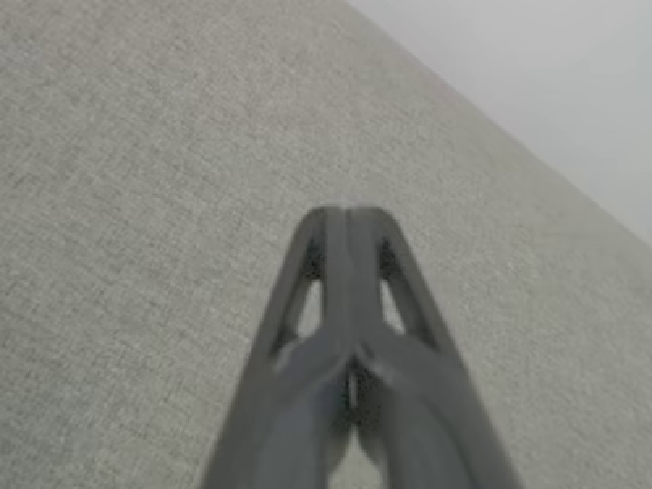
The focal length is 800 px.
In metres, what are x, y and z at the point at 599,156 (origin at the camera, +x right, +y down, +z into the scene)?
(0.239, -0.077, 0.692)

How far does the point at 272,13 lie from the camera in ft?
1.239

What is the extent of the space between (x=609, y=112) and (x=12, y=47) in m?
0.531

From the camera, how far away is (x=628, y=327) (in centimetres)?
39.7

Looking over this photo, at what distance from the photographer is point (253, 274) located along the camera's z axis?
263 millimetres

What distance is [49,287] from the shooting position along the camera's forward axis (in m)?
0.219

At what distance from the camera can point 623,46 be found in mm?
618

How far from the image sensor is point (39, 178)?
0.235 metres

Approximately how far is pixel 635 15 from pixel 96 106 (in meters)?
0.481

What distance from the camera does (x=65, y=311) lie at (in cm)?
21.7

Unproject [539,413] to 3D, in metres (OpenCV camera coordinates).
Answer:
(0.078, 0.061, 0.307)

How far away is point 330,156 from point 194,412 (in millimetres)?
135

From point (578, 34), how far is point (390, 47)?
0.806 feet

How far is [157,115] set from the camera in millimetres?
278

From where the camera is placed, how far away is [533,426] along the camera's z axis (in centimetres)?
30.0

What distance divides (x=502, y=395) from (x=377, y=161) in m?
0.109

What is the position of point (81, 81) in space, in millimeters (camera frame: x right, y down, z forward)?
(-83, -55, 267)

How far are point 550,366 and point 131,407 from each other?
18.0cm
